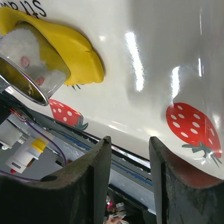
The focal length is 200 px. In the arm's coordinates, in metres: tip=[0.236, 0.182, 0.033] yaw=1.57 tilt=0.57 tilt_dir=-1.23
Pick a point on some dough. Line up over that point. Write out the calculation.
Dough: at (71, 51)
Where the gripper would land: (151, 106)
Error right in the image ≈ -0.062 m
Error up in the image ≈ 0.037 m
Image right, in the arm's axes = (cos(yaw), sin(yaw)) = (cos(1.57), sin(1.57)) = (0.001, 1.000)
Image up, in the arm's axes = (-sin(yaw), cos(yaw)) = (-1.000, 0.001)
Move = error right × image right + error up × image up = -0.062 × (0.001, 1.000) + 0.037 × (-1.000, 0.001) = (-0.037, -0.062) m
Target = tip + move = (0.236, 0.182) + (-0.037, -0.062) = (0.199, 0.120) m
Length of the move = √((-0.037)² + (-0.062)²) = 0.072 m
Lined up to begin with (within 0.02 m)? 0.072 ≥ 0.02, so no
